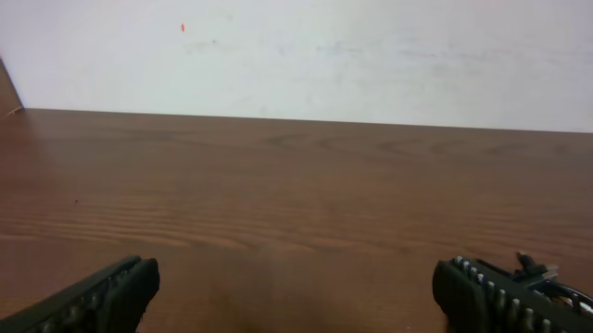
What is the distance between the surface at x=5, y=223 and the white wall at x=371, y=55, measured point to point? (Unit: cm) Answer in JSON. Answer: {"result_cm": 58.0}
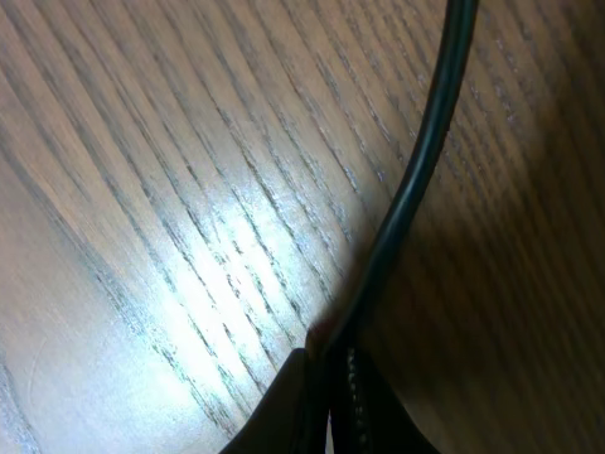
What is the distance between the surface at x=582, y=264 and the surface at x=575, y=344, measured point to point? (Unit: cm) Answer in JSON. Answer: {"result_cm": 1.9}
